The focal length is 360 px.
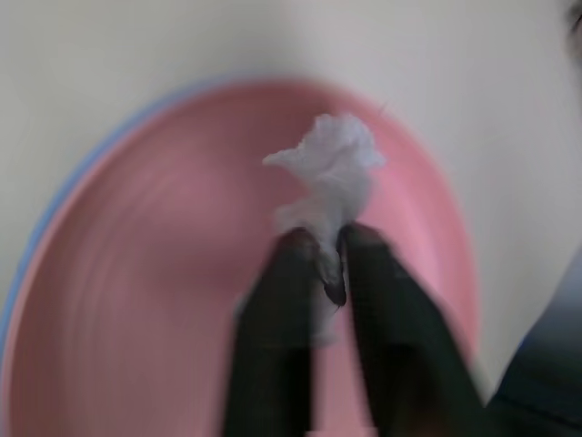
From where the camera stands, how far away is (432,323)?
0.208 feet

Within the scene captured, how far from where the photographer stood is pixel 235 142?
129mm

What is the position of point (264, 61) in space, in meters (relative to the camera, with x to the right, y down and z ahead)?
(-0.010, -0.070, 0.159)

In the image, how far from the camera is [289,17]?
169 mm

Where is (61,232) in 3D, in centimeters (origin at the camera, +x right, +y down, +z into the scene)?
(-6.2, 0.4, 9.6)

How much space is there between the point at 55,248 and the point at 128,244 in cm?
2.1

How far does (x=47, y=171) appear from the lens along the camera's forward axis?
0.112 metres

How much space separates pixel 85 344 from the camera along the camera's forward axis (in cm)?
10.7

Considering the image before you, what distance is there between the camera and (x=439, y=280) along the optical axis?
0.191 m

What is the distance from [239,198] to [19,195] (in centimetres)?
6.9

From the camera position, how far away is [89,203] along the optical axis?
3.98 inches

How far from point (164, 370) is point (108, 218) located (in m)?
0.054

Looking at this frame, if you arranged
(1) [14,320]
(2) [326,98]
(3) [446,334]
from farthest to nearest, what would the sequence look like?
(2) [326,98] > (1) [14,320] > (3) [446,334]

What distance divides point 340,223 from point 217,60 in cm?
9.5

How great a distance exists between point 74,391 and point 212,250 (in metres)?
0.059

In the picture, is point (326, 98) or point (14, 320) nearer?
point (14, 320)

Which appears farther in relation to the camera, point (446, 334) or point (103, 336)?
point (103, 336)

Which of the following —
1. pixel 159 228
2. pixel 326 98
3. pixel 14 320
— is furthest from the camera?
pixel 326 98

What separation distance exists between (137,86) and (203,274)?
0.239ft

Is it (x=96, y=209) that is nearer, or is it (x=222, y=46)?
(x=96, y=209)

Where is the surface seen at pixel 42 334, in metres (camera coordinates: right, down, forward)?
(-0.067, 0.032, 0.096)

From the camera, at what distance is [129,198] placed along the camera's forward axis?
11.1 cm

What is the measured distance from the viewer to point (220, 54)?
0.484 feet
